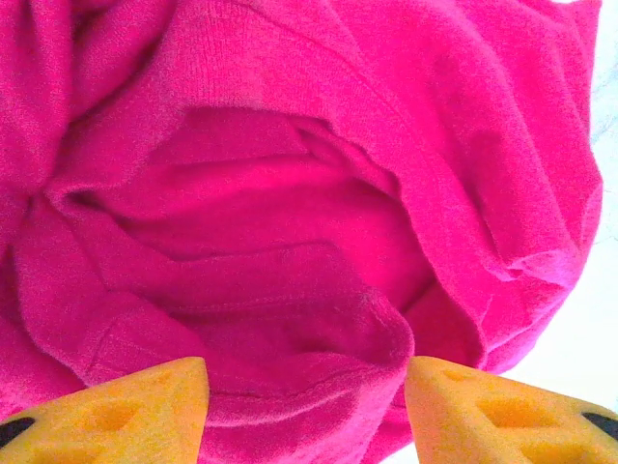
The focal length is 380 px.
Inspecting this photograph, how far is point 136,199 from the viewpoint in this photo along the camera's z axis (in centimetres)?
13.2

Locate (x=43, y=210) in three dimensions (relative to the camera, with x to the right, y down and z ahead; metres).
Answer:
(-0.089, -0.008, 0.129)

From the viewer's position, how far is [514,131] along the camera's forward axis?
13.0 cm

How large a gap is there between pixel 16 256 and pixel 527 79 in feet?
0.644

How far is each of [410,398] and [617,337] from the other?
38.0 cm

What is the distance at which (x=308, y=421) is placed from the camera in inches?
4.47

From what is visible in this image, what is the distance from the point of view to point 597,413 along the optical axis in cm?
6.4

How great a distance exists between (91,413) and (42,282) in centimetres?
7.6

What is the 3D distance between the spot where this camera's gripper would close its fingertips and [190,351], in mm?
45

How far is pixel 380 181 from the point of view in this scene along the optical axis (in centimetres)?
13.4

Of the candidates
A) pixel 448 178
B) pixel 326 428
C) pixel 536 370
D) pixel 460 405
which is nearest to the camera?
pixel 460 405

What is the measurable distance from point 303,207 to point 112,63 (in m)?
0.077

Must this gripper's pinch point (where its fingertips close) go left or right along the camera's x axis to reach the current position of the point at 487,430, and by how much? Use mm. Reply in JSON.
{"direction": "right", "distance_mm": 28}

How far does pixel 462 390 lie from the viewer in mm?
71

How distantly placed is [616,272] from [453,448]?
34.3 centimetres

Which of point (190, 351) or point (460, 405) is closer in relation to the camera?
point (460, 405)

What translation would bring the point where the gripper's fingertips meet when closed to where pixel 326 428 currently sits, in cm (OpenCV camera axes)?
(0.6, 2.4, 2.2)

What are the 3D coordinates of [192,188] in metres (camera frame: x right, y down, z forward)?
(-0.039, -0.016, 0.134)

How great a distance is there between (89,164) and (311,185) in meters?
0.075

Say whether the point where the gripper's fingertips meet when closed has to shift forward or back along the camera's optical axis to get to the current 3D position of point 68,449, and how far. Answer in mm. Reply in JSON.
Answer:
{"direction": "back", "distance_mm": 35}

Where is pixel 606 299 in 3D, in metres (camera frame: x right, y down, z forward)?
(0.260, 0.056, 0.322)

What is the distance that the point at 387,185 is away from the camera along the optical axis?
0.135 metres

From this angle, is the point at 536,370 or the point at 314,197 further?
the point at 536,370

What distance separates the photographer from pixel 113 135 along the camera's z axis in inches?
4.75

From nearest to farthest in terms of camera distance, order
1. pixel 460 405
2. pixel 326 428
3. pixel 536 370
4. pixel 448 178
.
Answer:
1. pixel 460 405
2. pixel 326 428
3. pixel 448 178
4. pixel 536 370

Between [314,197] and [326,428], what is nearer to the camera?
[326,428]

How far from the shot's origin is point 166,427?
0.068 meters
